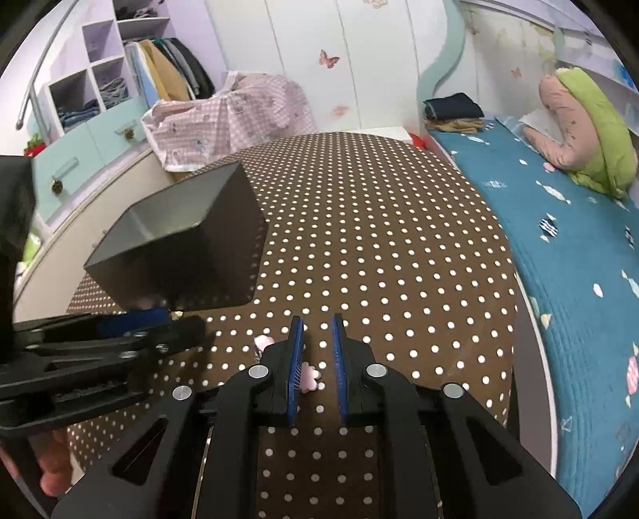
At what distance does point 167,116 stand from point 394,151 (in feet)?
3.59

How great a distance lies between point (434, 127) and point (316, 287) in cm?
135.0

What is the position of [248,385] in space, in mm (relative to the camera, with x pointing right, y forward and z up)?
(-21, 71, -38)

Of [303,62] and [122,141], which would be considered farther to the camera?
[303,62]

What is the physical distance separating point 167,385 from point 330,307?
12.2 centimetres

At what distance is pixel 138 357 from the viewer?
0.08m

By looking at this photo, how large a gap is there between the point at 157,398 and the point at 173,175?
115.4 centimetres

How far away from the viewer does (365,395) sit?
0.231 ft

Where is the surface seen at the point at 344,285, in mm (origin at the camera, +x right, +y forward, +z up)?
(19, 157, -13)

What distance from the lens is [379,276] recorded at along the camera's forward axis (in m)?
0.15

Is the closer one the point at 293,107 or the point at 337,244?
the point at 337,244

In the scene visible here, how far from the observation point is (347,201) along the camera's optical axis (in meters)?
0.23

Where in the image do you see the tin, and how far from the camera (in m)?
[179,255], 0.130 m

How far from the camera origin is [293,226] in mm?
215

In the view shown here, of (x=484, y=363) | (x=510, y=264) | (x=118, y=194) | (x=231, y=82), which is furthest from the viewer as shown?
(x=231, y=82)

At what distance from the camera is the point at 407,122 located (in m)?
1.30

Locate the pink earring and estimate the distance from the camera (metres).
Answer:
[309,375], 0.115 metres

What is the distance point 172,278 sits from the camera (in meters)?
0.14

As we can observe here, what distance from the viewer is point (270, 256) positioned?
0.20 meters
